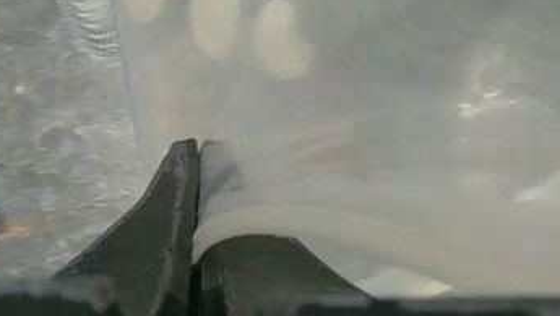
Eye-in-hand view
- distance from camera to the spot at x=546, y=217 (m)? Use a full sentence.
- The spot at x=546, y=217 has a depth from the camera of 0.300 meters.
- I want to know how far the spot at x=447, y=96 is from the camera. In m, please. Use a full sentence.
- In camera coordinates, the spot at x=447, y=96 has a depth of 0.285 meters.
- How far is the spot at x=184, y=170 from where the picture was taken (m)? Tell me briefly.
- The spot at x=184, y=170 sits 0.125 meters from the camera.
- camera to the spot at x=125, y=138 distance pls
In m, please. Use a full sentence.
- The distance from the camera to the spot at x=125, y=138 is 0.301 meters.
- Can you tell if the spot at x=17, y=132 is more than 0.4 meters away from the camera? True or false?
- False.
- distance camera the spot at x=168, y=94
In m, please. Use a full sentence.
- From the lens, the spot at x=168, y=94 is about 0.268 meters away.
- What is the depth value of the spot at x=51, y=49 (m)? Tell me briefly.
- The scene depth at the spot at x=51, y=49 is 0.291 meters.
